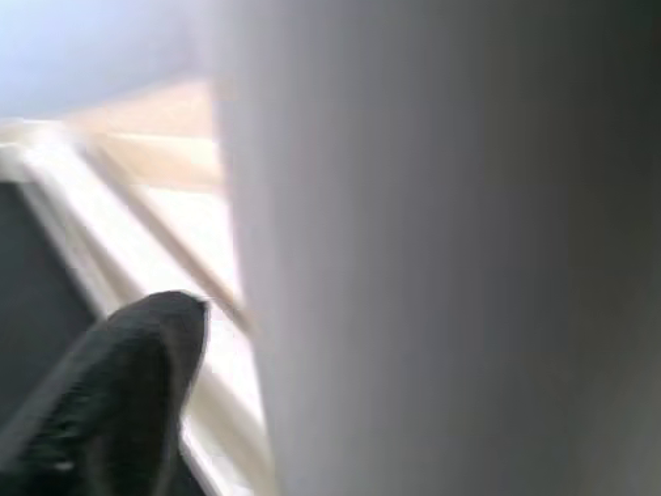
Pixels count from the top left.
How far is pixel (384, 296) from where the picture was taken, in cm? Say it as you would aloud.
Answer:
Seven centimetres.
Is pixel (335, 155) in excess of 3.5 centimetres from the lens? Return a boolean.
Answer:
True
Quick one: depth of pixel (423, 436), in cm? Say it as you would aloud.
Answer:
Six centimetres.
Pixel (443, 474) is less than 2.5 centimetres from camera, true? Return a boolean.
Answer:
False
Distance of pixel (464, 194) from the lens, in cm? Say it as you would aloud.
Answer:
Six centimetres.
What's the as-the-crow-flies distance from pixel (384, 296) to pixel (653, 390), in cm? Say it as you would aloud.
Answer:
Three centimetres.
